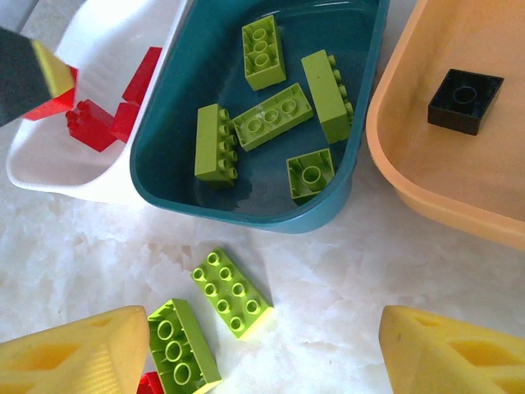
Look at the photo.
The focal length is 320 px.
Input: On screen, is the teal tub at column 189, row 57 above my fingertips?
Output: Yes
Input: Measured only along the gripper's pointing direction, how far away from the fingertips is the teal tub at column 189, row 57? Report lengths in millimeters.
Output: Roughly 232 mm
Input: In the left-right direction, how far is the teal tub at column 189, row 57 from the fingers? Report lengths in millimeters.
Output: Left 63 mm
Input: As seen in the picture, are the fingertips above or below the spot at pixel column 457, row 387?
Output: Above
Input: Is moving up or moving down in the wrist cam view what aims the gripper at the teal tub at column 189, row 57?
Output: Up
